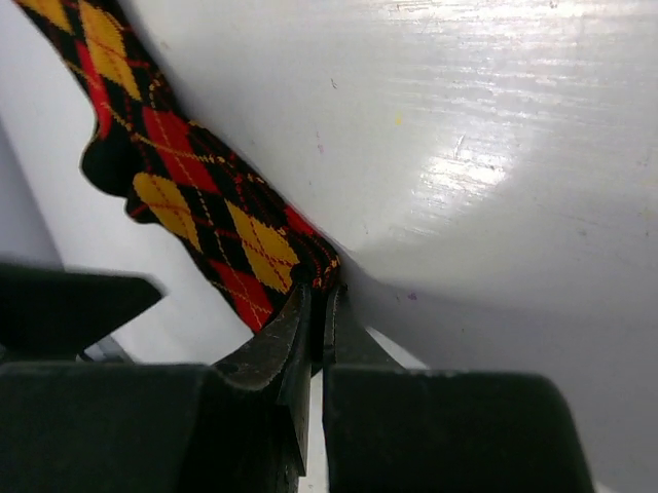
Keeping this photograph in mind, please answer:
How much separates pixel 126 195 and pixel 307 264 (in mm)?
136

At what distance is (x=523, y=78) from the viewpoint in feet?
0.261

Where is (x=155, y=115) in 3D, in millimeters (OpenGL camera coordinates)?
(-79, 56, -175)

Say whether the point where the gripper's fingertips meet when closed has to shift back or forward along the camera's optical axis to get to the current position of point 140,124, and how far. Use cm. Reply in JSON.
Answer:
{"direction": "forward", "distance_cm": 3.7}

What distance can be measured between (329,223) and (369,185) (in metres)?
0.025

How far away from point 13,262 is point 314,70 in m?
0.151

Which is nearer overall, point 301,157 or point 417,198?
point 417,198

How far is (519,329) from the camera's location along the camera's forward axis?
10.2 centimetres

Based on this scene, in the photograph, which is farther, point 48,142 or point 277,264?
point 48,142

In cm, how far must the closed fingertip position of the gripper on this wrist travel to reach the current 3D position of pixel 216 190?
6.3

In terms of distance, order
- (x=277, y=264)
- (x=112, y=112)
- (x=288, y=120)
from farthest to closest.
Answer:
(x=112, y=112)
(x=277, y=264)
(x=288, y=120)

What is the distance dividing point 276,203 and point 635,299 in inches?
4.41

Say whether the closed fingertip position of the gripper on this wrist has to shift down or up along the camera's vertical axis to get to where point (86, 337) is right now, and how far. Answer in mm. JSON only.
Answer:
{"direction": "down", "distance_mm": 25}

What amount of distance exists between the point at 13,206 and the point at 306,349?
67.3 cm

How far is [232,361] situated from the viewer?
79 millimetres

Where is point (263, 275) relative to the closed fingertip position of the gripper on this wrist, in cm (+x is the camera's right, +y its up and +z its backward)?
(-2.5, 0.6, -1.7)

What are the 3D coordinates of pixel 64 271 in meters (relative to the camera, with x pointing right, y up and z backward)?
(-0.117, -0.012, -0.171)

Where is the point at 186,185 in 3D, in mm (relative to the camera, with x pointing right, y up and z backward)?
(-67, 26, -180)

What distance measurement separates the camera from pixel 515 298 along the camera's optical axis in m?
0.100

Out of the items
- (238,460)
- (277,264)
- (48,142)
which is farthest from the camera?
(48,142)

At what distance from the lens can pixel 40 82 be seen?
1.042ft

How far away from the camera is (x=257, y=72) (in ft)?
0.439

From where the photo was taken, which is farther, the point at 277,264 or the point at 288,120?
the point at 277,264

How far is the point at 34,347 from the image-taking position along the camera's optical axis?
0.183 metres

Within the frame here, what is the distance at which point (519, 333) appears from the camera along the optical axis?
0.103 metres

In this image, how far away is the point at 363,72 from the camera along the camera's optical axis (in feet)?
0.345

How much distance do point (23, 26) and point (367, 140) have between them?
12.66 inches
